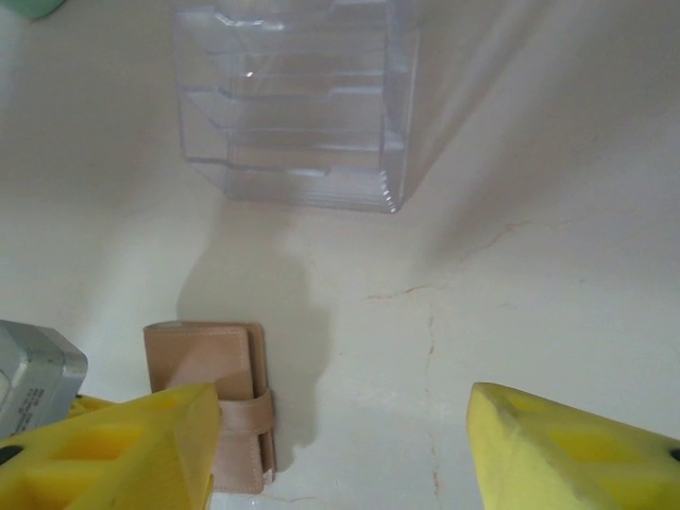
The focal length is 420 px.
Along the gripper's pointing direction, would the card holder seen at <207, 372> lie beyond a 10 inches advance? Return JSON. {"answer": false}
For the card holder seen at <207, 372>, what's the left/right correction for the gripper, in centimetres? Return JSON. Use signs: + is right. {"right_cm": -8.0}
